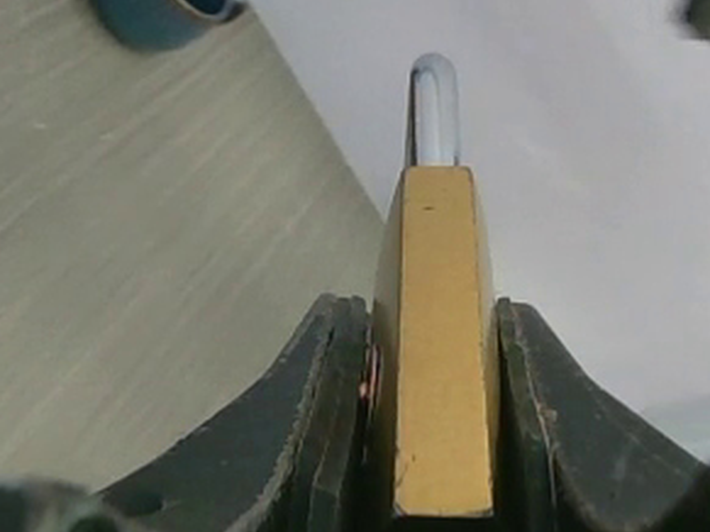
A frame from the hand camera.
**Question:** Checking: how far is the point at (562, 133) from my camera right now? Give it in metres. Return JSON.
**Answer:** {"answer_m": 0.834}

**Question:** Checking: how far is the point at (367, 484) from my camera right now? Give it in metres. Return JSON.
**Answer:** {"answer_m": 0.105}

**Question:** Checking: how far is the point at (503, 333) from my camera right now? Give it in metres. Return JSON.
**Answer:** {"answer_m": 0.122}

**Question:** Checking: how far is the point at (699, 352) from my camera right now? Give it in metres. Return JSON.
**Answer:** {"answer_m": 0.910}

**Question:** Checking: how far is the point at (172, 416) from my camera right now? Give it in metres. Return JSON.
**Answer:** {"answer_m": 0.601}

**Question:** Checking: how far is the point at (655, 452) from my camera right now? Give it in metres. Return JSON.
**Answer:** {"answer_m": 0.085}

